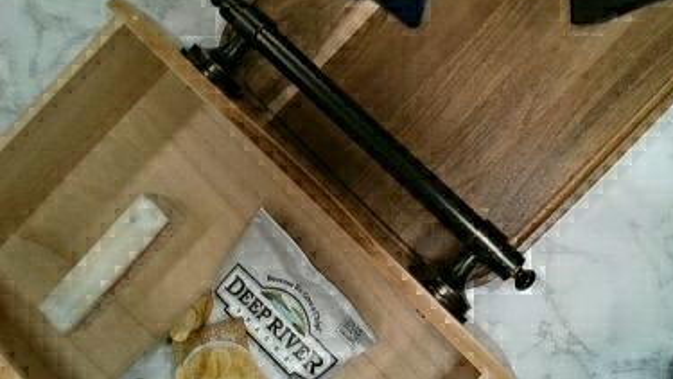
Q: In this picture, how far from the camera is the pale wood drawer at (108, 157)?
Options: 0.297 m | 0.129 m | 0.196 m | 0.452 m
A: 0.452 m
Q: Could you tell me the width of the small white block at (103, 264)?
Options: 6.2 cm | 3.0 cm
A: 3.0 cm
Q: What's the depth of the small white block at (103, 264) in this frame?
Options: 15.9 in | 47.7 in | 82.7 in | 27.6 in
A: 15.9 in
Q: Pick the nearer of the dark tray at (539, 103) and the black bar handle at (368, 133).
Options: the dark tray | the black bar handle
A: the black bar handle
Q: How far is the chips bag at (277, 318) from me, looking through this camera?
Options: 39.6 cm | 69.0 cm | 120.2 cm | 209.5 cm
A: 39.6 cm
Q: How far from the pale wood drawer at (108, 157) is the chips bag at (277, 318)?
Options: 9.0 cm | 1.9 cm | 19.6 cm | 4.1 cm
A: 19.6 cm
